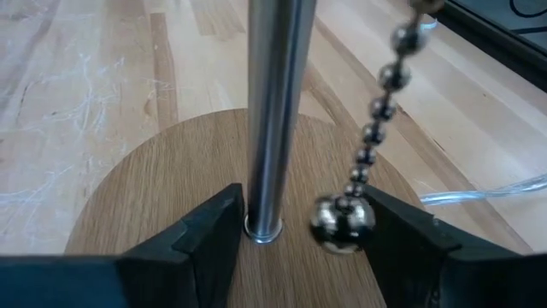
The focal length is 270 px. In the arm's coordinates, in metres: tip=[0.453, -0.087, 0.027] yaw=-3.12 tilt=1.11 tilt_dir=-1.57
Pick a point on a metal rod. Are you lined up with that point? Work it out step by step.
Metal rod: at (272, 106)
Spot straight below the gripper: (291, 240)
Offset right in the image ≈ -0.014 m
Offset up in the image ≈ -0.003 m
Image right, in the arm's axes = (cos(yaw), sin(yaw)) = (cos(-3.12), sin(-3.12)) = (-1.000, -0.022)
Image up, in the arm's axes = (-sin(yaw), cos(yaw)) = (0.022, -1.000)
Move = offset right · image right + offset up · image up = -0.014 · (-1.000, -0.022) + (-0.003) · (0.022, -1.000) = (0.014, 0.003) m
New position = tip + move = (0.453, -0.087) + (0.014, 0.003) = (0.467, -0.084) m
Distance to move = √(0.014² + 0.003²) = 0.014 m
Lined up (within 0.02 m)? 0.014 < 0.02, so yes
